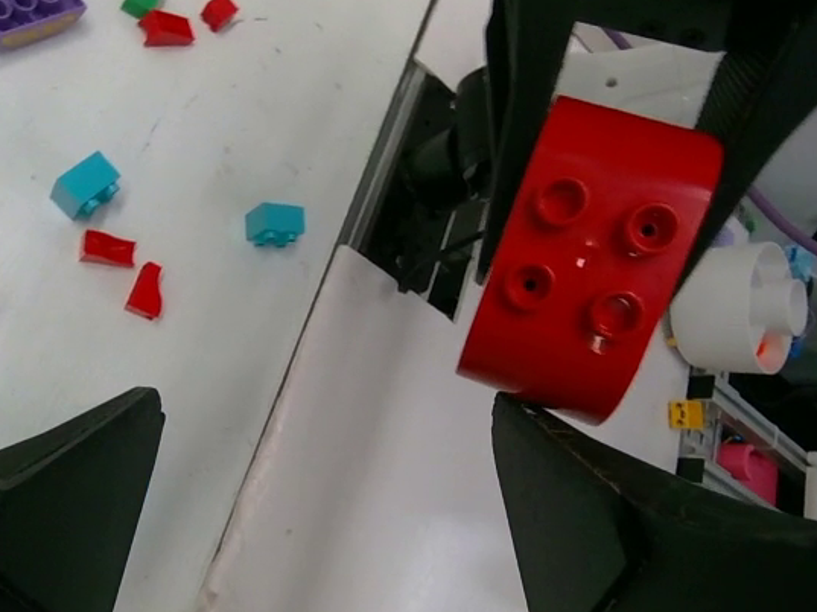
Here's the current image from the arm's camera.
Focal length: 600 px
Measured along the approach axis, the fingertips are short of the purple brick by 12 inches.
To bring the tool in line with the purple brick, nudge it left.
